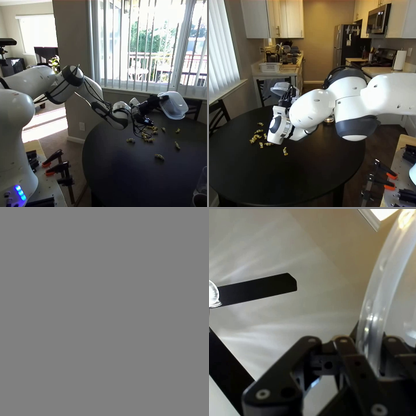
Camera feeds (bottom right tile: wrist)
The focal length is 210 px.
what depth is pixel <295, 361> at
(Unit: centimetres) No need to be exact. -> 11cm
what depth is pixel <293, 387> at
(Unit: centimetres) No need to be exact. -> 9cm
what depth is pixel <402, 258> at
(Unit: centimetres) No need to be exact. -> 16cm
